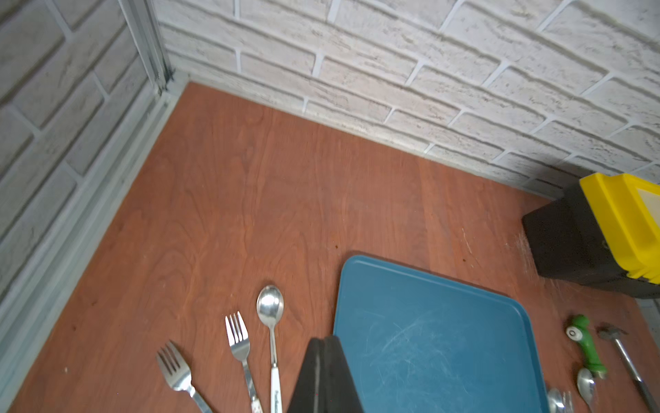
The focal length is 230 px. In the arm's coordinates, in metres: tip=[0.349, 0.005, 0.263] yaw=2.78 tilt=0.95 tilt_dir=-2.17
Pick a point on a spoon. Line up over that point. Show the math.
Spoon: at (269, 302)
Going straight down, the gripper lands at: (270, 330)
Gap right in the image ≈ -0.005 m
Gap up in the image ≈ 0.033 m
Image right, in the arm's axes = (cos(yaw), sin(yaw)) = (cos(2.78), sin(2.78)) = (-0.935, 0.354)
Image up, in the arm's axes = (-sin(yaw), cos(yaw)) = (-0.354, -0.935)
Move = gap right * image right + gap up * image up = -0.005 * (-0.935, 0.354) + 0.033 * (-0.354, -0.935) = (-0.007, -0.033) m
New position = tip + move = (0.349, 0.005) + (-0.007, -0.033) = (0.342, -0.028) m
Distance to move = sqrt((-0.007)^2 + (-0.033)^2) = 0.034 m
Lined up to begin with (within 0.02 m)? 0.034 >= 0.02, so no
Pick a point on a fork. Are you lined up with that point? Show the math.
Fork: at (175, 369)
Going straight down, the gripper lands at: (270, 330)
Gap right in the image ≈ -0.104 m
Gap up in the image ≈ -0.037 m
Image right, in the arm's axes = (cos(yaw), sin(yaw)) = (cos(2.78), sin(2.78)) = (-0.935, 0.354)
Image up, in the arm's axes = (-sin(yaw), cos(yaw)) = (-0.354, -0.935)
Move = gap right * image right + gap up * image up = -0.104 * (-0.935, 0.354) + (-0.037) * (-0.354, -0.935) = (0.110, -0.002) m
New position = tip + move = (0.349, 0.005) + (0.110, -0.002) = (0.459, 0.003) m
Distance to move = sqrt(0.110^2 + (-0.002)^2) = 0.110 m
Lined up (within 0.02 m)? 0.110 >= 0.02, so no
